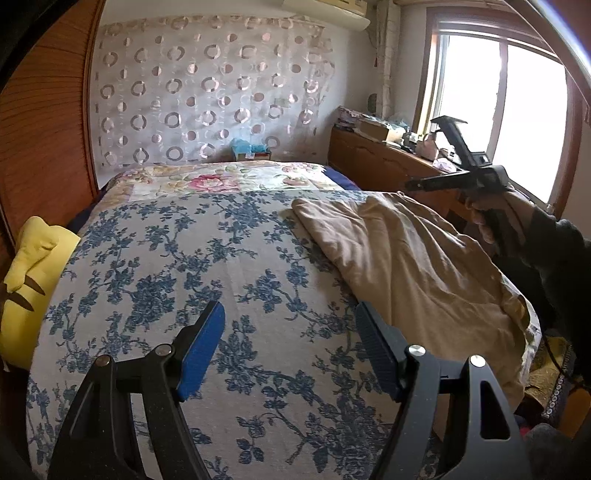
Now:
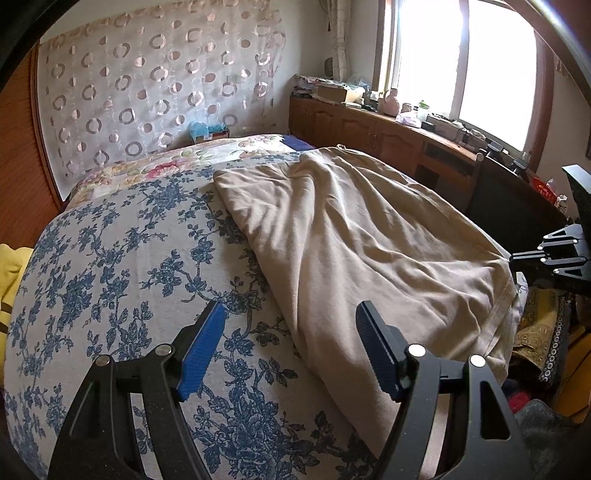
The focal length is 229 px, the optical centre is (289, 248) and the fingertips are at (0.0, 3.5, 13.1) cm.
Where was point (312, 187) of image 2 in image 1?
[385, 229]
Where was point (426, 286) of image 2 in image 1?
[475, 322]
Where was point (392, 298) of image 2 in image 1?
[454, 329]
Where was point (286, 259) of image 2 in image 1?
[382, 293]
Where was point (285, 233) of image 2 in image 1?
[375, 269]
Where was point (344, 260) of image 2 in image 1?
[419, 297]
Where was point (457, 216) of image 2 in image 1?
[493, 267]
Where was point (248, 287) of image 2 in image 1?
[343, 311]
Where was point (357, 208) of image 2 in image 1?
[421, 253]
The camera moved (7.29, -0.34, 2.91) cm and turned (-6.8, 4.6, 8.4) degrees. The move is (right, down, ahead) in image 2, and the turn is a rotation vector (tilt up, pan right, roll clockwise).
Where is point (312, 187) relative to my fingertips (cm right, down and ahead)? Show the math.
In image 1: (385, 229)
Lens distortion: too large to triangulate
Depth by eye ≈ 26.8 cm
Right of the camera ≈ 2.8 cm
Down from the camera ≈ -7.4 cm
From the fingertips = (right, down, depth) − fingertips = (2.8, -7.4, 26.8) − (0.0, 3.5, 13.1) = (2.8, -10.9, 13.7) cm
Is that point where the fingertips would close? no
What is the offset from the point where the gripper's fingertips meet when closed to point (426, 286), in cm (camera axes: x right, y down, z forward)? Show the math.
In image 1: (475, 322)
Lens distortion: too large to triangulate
Depth by eye ≈ 15.6 cm
Right of the camera ≈ 10.8 cm
Down from the camera ≈ 3.0 cm
From the fingertips = (right, down, depth) − fingertips = (10.8, 3.0, 15.6) − (0.0, 3.5, 13.1) = (10.8, -0.5, 2.5) cm
Is that point where the fingertips would close? no
